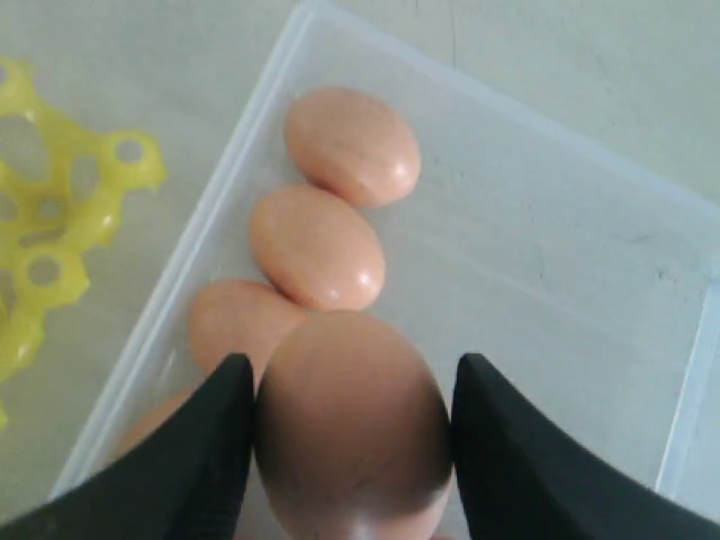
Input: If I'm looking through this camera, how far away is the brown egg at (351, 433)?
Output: 9.8 centimeters
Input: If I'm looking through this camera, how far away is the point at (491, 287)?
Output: 25.9 centimeters
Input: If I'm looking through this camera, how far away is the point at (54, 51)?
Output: 23.6 centimeters
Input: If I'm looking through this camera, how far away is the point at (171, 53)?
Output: 24.7 centimeters
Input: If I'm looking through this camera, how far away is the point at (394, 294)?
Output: 24.9 centimeters
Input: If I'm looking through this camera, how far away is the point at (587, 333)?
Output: 26.4 centimeters
